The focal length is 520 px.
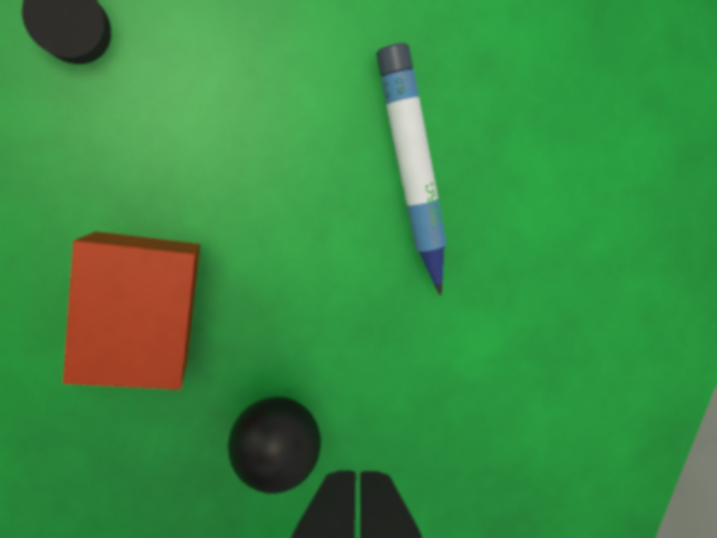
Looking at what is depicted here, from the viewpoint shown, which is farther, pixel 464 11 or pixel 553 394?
pixel 553 394

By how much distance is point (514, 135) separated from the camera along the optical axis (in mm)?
248

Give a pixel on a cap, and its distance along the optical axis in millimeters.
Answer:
[69, 28], 187 millimeters

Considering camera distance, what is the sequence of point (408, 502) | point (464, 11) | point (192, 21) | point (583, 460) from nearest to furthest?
point (192, 21) → point (464, 11) → point (408, 502) → point (583, 460)

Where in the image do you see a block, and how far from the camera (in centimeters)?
(129,311), 19.1 centimeters

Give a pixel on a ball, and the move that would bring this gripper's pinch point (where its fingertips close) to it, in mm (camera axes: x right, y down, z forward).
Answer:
(273, 444), offset (-33, 31, 111)

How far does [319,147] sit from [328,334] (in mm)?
85

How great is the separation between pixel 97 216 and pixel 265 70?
91 mm

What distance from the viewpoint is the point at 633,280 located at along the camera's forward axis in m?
0.278

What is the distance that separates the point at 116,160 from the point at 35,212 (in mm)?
37

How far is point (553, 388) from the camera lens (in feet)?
0.912

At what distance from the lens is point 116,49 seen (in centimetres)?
20.3

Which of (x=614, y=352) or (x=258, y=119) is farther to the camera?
(x=614, y=352)

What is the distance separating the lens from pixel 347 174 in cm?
23.3

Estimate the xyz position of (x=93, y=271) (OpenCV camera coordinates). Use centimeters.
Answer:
(-9.4, 0.1, 18.6)

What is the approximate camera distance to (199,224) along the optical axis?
222mm

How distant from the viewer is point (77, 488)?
22.9 centimetres

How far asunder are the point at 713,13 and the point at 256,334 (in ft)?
0.901

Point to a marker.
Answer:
(413, 156)

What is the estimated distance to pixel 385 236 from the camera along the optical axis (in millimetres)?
242

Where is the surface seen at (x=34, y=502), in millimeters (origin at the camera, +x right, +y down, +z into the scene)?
(-140, 101, 226)
